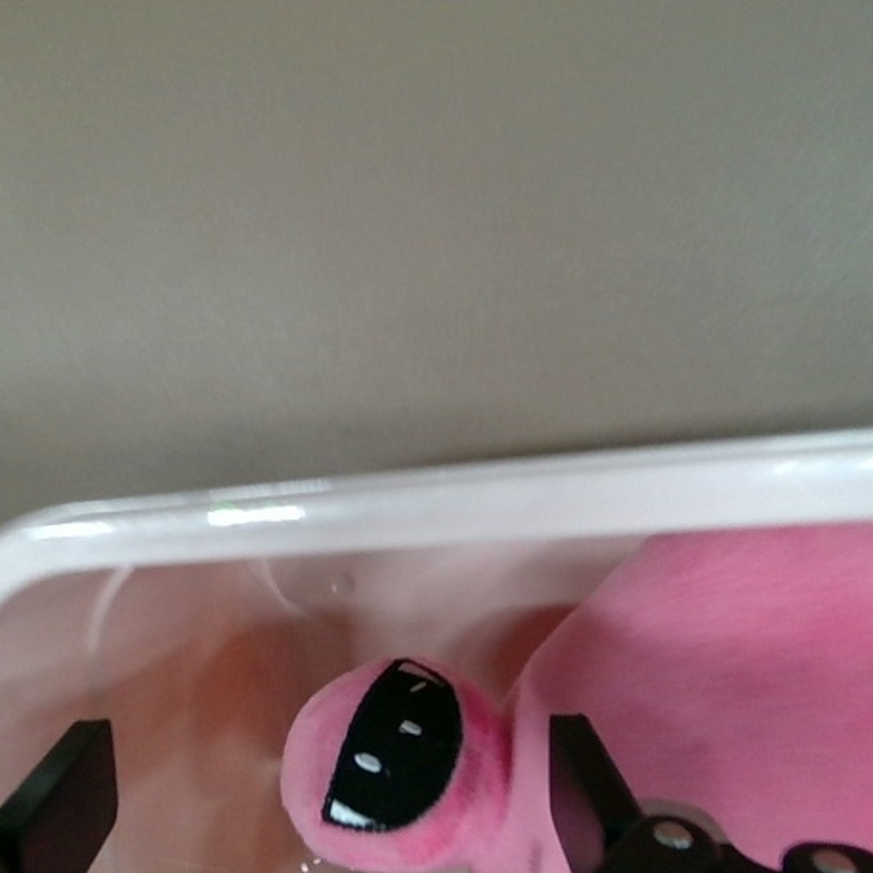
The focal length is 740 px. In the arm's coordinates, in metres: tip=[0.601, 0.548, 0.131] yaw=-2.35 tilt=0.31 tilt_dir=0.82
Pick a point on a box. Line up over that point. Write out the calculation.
Box: pixel (184, 619)
Going straight down, the gripper lands at: (368, 686)
Gap right in the image ≈ -0.087 m
Gap up in the image ≈ -0.009 m (measured in the arm's xy plane; from this camera angle, the point appears above the landing spot)
Image right, in the arm's axes = (cos(yaw), sin(yaw)) = (cos(-2.35), sin(-2.35)) = (-0.703, -0.711)
Image up, in the arm's axes = (-sin(yaw), cos(yaw)) = (0.711, -0.703)
Move = gap right × image right + gap up × image up = -0.087 × (-0.703, -0.711) + (-0.009) × (0.711, -0.703) = (0.055, 0.068) m
New position = tip + move = (0.601, 0.548) + (0.055, 0.068) = (0.656, 0.616) m
Length of the move = √(0.055² + 0.068²) = 0.087 m
Lined up before moving (within 0.02 m)? 0.087 ≥ 0.02, so no
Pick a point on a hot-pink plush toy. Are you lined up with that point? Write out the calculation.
Hot-pink plush toy: pixel (780, 679)
Going straight down, the gripper lands at: (368, 686)
Gap right in the image ≈ 0.098 m
Gap up in the image ≈ 0.004 m
Image right, in the arm's axes = (cos(yaw), sin(yaw)) = (cos(-2.35), sin(-2.35)) = (-0.703, -0.711)
Image up, in the arm's axes = (-sin(yaw), cos(yaw)) = (0.711, -0.703)
Move = gap right × image right + gap up × image up = 0.098 × (-0.703, -0.711) + 0.004 × (0.711, -0.703) = (-0.066, -0.072) m
New position = tip + move = (0.601, 0.548) + (-0.066, -0.072) = (0.535, 0.476) m
Length of the move = √((-0.066)² + (-0.072)²) = 0.098 m
Lined up (within 0.02 m)? 0.098 ≥ 0.02, so no
